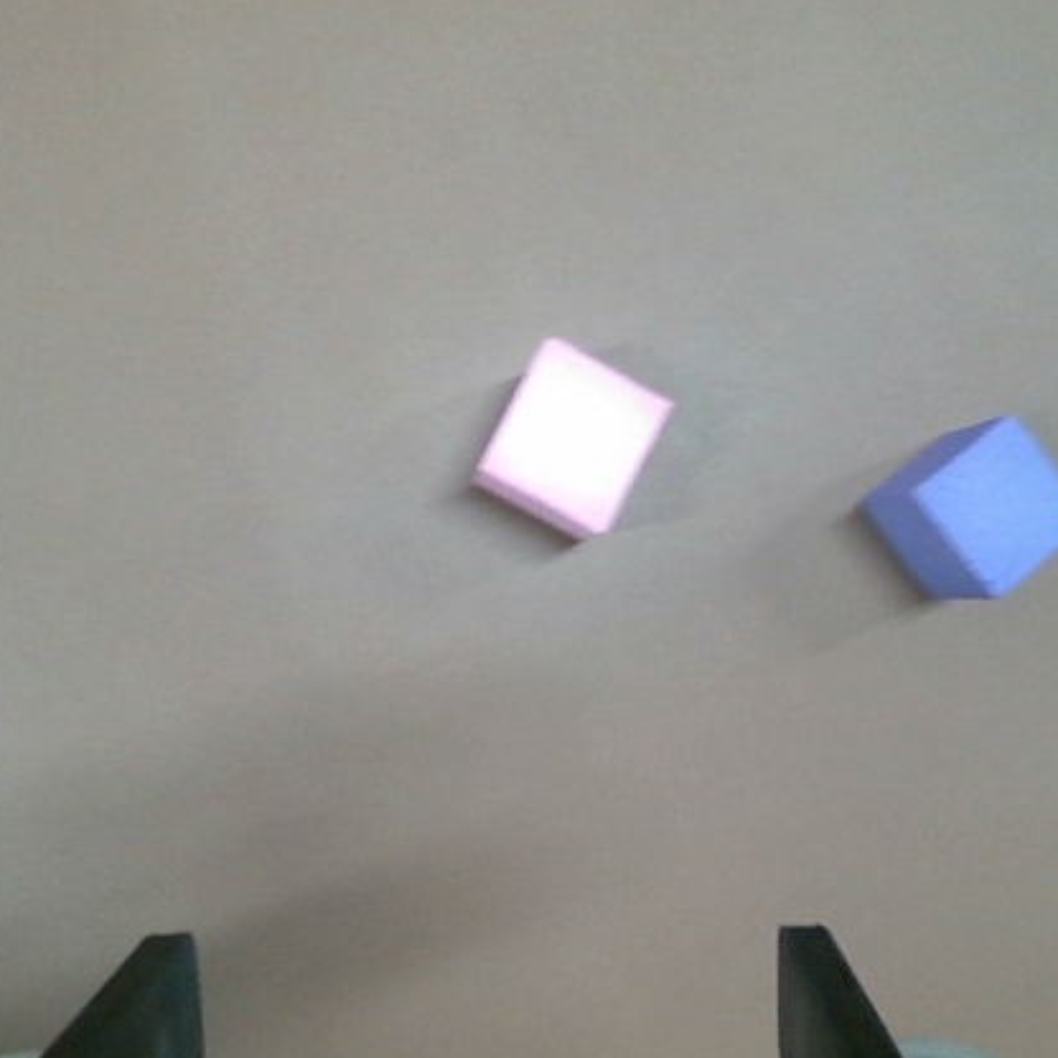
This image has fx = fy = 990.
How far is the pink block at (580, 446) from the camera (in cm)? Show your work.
Real size ≈ 6.2 cm
Endpoints: (506, 406), (638, 478)
Size in the image = sqrt((638 - 506)^2 + (478 - 406)^2) = 150 px
Depth = focal length * real size / size in the image = 990 * 6.2 / 150 = 40.9 cm
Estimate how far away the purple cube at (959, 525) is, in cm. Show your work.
Real size ≈ 8.4 cm
Endpoints: (902, 570), (1049, 456)
Size in the image = sqrt((1049 - 902)^2 + (570 - 456)^2) = 186 px
Depth = focal length * real size / size in the image = 990 * 8.4 / 186 = 44.7 cm
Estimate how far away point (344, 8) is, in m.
0.454
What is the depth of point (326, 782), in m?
0.457
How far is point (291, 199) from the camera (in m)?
0.452
